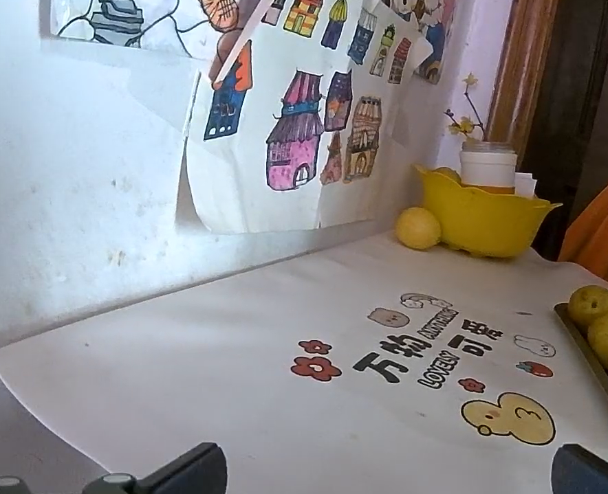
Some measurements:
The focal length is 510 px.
(1) What is the distance between the camera and the lone yellow fruit near (417, 228), in centimetres?
Solution: 65.0 cm
(2) How much more depth does the yellow bowl near (481, 215) have than the spot at (274, 328), in centimetres?
Solution: 28.9 cm
(3) The spot at (388, 176) or the spot at (164, 455): which one is nearer the camera?
Solution: the spot at (164, 455)
(4) What's the distance between the yellow bowl near (481, 215) and the spot at (164, 455), in centimetres?
Solution: 54.5 cm
